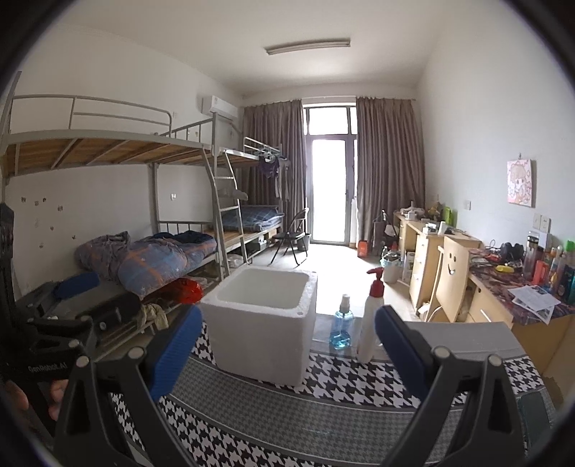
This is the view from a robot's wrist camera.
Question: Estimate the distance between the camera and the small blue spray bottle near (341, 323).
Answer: The small blue spray bottle near (341, 323) is at a depth of 0.42 m.

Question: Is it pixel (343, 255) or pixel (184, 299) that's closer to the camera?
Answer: Of pixel (184, 299) and pixel (343, 255), the one nearer the lens is pixel (184, 299).

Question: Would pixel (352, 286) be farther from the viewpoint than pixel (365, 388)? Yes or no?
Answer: Yes

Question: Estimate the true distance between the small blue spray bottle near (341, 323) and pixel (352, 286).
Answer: In the real scene, the small blue spray bottle near (341, 323) and pixel (352, 286) are separated by 2.08 m, point to point.

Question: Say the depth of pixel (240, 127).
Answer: Pixel (240, 127) is at a depth of 3.84 m.

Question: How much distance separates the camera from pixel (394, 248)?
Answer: The distance from the camera to pixel (394, 248) comes out to 2.79 m.

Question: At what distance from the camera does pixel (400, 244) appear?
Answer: Measured from the camera, pixel (400, 244) is 2.64 m away.

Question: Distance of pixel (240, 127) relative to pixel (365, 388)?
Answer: The estimated distance from pixel (240, 127) to pixel (365, 388) is 4.49 m.

